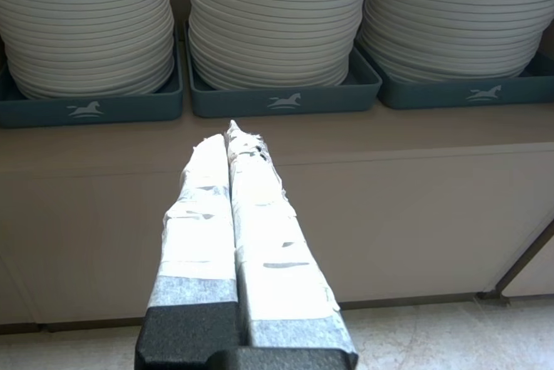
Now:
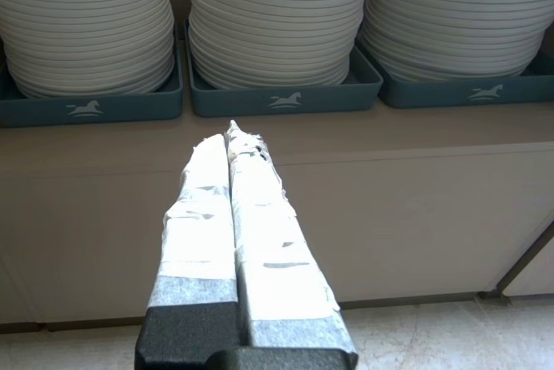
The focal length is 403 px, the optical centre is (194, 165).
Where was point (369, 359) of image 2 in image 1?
[368, 360]
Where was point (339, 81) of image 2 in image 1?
[338, 82]
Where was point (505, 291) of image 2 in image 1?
[504, 292]
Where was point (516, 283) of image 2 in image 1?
[514, 284]
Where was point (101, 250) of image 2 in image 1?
[101, 250]
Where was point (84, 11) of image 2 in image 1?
[84, 12]
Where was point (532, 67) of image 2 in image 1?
[530, 68]
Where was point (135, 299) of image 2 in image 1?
[136, 299]
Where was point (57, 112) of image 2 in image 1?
[58, 113]
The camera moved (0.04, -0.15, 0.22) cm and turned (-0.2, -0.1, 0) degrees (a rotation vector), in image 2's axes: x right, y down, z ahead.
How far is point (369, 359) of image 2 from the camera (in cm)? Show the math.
Same point in image 1: (368, 360)
Lens distortion: small
Corrected for the turn = (368, 360) rotated by (0.2, 0.1, 0) degrees = (369, 358)
Disparity in y = 358 - 359 = -1 px, too small to triangulate
Estimated depth ≈ 67.5 cm
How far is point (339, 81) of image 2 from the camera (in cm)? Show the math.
Same point in image 1: (338, 82)
Lens distortion: small
Corrected for the turn = (338, 82) rotated by (0.2, 0.1, 0) degrees = (339, 80)
Disparity in y = 80 - 81 = -1 px, too small to triangulate
Estimated depth ≈ 54.9 cm
